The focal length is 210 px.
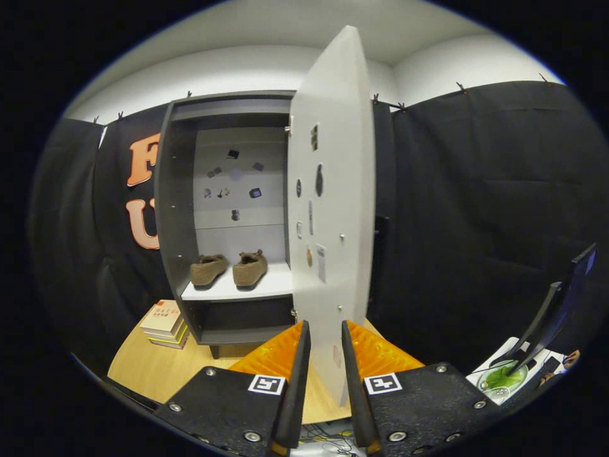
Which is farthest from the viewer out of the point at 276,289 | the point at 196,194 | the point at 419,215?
the point at 419,215

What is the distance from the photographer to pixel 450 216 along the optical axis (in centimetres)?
83.4

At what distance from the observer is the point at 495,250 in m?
0.606

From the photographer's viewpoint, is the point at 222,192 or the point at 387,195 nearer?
the point at 222,192

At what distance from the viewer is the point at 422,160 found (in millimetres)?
941

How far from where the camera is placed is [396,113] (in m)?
0.948

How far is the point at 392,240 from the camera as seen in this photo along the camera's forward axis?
1.081 m

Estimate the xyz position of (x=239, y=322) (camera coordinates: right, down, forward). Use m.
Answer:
(-0.231, 0.362, 0.621)

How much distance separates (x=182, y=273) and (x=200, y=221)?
25.9 cm

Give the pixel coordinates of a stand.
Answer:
(544, 315)

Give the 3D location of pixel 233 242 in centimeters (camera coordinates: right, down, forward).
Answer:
(-27.6, 6.0, 76.7)

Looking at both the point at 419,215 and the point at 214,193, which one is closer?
the point at 214,193

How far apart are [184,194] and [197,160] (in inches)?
7.37

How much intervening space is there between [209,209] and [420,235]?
1.014 m

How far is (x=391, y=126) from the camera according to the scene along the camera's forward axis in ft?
3.109

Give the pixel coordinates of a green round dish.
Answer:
(502, 377)

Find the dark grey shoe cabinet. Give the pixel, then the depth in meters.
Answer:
[173, 209], 0.526 meters

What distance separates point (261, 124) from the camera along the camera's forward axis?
699mm

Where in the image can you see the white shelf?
[268, 287]

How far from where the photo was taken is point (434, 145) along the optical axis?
0.889 meters

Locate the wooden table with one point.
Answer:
[166,371]

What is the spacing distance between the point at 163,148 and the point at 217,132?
0.340m
